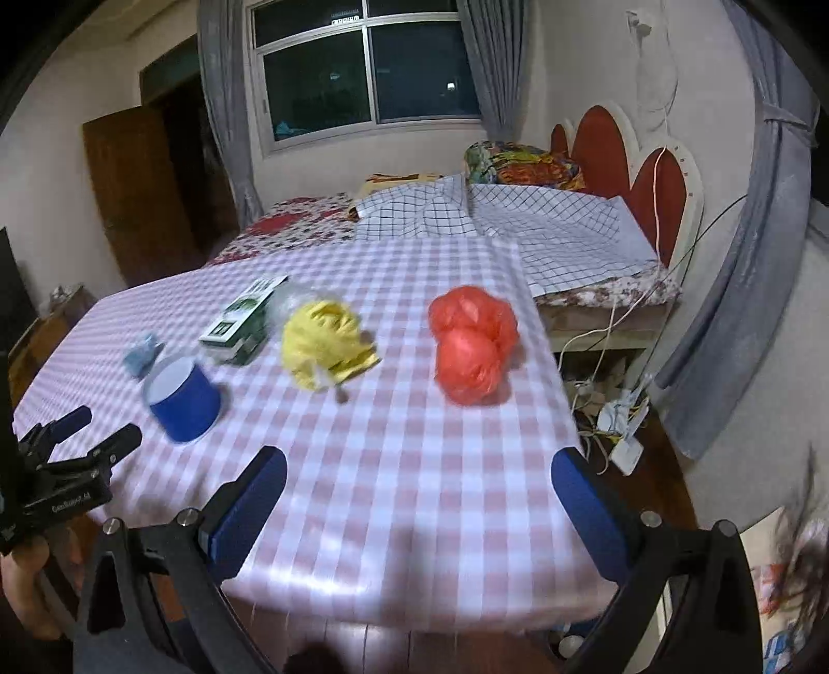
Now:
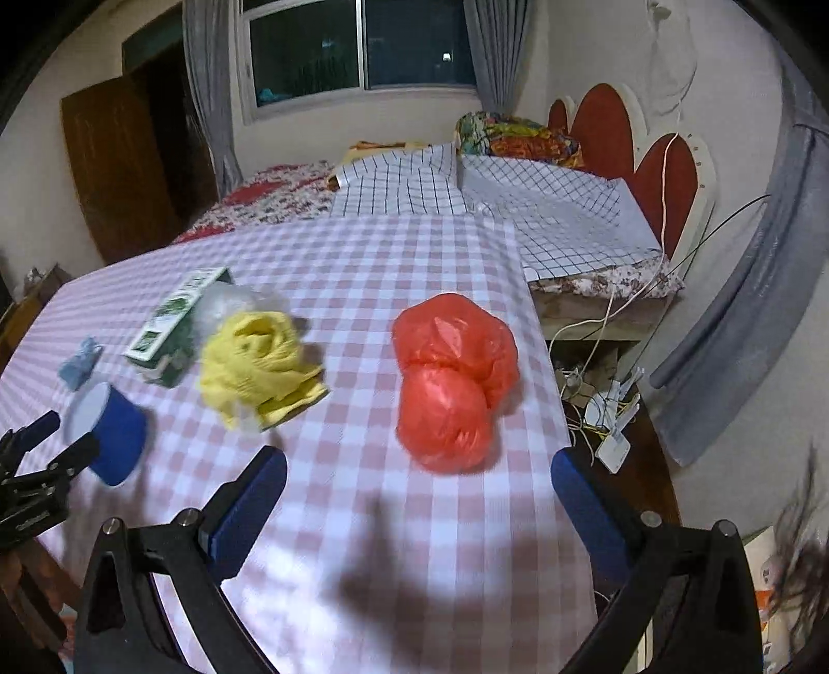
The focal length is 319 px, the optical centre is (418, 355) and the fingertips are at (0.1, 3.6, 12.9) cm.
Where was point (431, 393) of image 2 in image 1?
[458, 345]
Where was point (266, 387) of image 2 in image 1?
[336, 353]
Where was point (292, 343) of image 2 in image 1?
[354, 323]
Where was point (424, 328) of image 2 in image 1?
[451, 307]
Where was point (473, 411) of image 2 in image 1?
[489, 355]
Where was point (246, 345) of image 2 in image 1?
[321, 322]
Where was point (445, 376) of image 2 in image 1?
[468, 333]
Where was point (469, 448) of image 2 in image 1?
[487, 381]
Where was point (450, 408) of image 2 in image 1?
[472, 353]
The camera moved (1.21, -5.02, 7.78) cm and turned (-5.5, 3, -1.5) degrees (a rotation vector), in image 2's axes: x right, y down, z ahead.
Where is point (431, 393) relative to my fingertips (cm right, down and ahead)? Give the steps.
Same point in image 1: (458, 345)
Lens distortion: small
Without the rotation = (458, 345) rotated by (5.5, -3, 1.5) degrees = (442, 315)
Parallax in y = 315 - 393 = -78 px
Pixels from centre = 315 - 355 = -40 px
Depth = (focal length × move down - pixels from centre × move ahead) / parallax = (319 × (-5.02) - (-40) × 7.78) / (-78) = (-1601.38 - (-311.2)) / (-78) = -1290.18 / (-78) = 16.5 cm
Right of the camera = (x - centre x) × depth / focal length = (431 - 418) × 16.5 / 319 = 0.7 cm
Down from the camera = (y - centre y) × depth / focal length = (393 - 355) × 16.5 / 319 = 2.0 cm
Offset = (right, down, depth) - fingertips = (0.7, 2.0, 16.5) - (0.1, 3.6, 12.9) = (0.6, -1.6, 3.6) cm
Between the fingers? no
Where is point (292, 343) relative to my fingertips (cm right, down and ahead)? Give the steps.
Same point in image 1: (354, 323)
Lens distortion: small
Without the rotation = (354, 323) rotated by (5.5, -3, 1.5) degrees = (337, 289)
Parallax in y = 289 - 343 = -54 px
Pixels from centre = 289 - 355 = -66 px
Depth = (focal length × move down - pixels from centre × move ahead) / parallax = (319 × (-5.02) - (-66) × 7.78) / (-54) = (-1601.38 - (-513.48)) / (-54) = -1087.9 / (-54) = 20.1 cm
Right of the camera ≈ -8.5 cm
Down from the camera ≈ -0.8 cm
Offset = (right, down, depth) - fingertips = (-8.5, -0.8, 20.1) - (0.1, 3.6, 12.9) = (-8.6, -4.4, 7.2) cm
Between the fingers? no
